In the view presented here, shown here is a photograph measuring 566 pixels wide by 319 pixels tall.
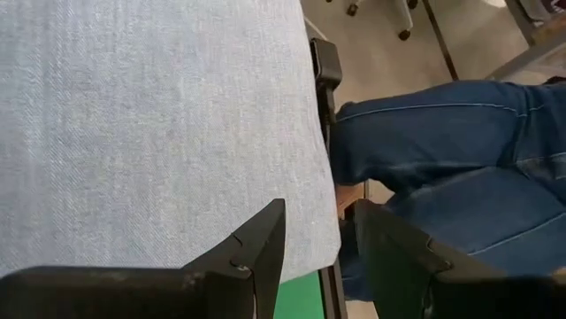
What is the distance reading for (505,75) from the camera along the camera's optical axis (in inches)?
63.83

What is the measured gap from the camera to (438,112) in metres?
0.550

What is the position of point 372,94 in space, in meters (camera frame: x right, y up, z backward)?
(0.478, 0.373, -1.566)

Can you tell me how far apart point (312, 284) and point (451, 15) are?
265.3 cm

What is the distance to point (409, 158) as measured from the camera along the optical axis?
0.558 metres

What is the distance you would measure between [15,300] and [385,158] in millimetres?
585

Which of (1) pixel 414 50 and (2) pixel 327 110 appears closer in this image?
(2) pixel 327 110

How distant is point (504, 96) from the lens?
0.555 metres

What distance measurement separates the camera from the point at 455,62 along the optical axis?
2014 millimetres

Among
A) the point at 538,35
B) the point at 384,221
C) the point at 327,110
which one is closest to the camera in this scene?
the point at 384,221

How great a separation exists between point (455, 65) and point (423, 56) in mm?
302

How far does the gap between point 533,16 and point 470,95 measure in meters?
1.848

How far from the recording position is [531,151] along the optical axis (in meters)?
0.519

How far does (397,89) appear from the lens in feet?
5.459

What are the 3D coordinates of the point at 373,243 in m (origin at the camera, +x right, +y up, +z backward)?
(0.026, -0.024, -0.084)

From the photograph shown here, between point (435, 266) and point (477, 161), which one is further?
point (477, 161)

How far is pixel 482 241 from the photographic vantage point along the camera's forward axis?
1.481ft

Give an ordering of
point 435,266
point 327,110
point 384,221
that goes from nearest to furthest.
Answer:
1. point 435,266
2. point 384,221
3. point 327,110

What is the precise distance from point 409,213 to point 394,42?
1.642 metres

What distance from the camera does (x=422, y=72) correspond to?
1.824 m

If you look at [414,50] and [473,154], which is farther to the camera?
[414,50]

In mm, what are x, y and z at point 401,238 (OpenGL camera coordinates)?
(29, -19, -72)

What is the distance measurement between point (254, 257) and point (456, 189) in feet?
1.773
